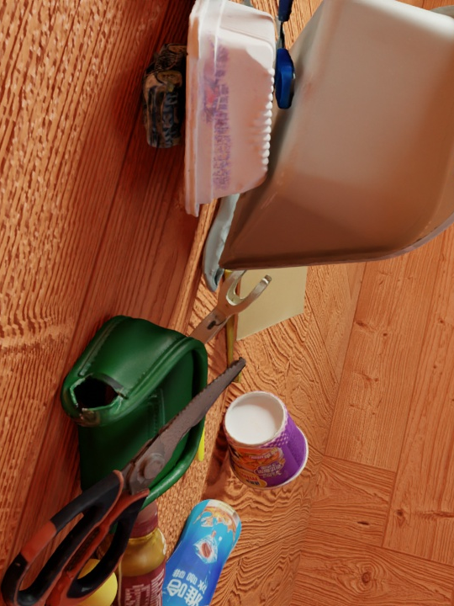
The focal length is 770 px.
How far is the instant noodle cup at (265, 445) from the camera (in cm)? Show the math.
Edges: (265, 391), (265, 489)
Physical size across the line of sight ≈ 12.8 cm
Size in the image = 489 − 391 = 98 px
Depth = focal length × physical size / size in the image = 770 × 12.8 / 98 = 100.6 cm
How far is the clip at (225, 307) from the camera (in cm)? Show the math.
Edges: (201, 342), (269, 275)
Physical size across the line of sight ≈ 9.4 cm
Size in the image = √((269 − 201)² + (342 − 275)²) = 95 px
Depth = focal length × physical size / size in the image = 770 × 9.4 / 95 = 76.2 cm
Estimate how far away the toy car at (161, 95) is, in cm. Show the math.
Edges: (165, 44), (162, 147)
Physical size across the line of sight ≈ 7.2 cm
Size in the image = √((165 − 162)² + (147 − 44)²) = 103 px
Depth = focal length × physical size / size in the image = 770 × 7.2 / 103 = 53.8 cm
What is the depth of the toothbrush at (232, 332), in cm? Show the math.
Edges: (233, 288), (228, 367)
Physical size across the line of sight ≈ 9.4 cm
Size in the image = √((233 − 228)² + (367 − 288)²) = 79 px
Depth = focal length × physical size / size in the image = 770 × 9.4 / 79 = 91.6 cm
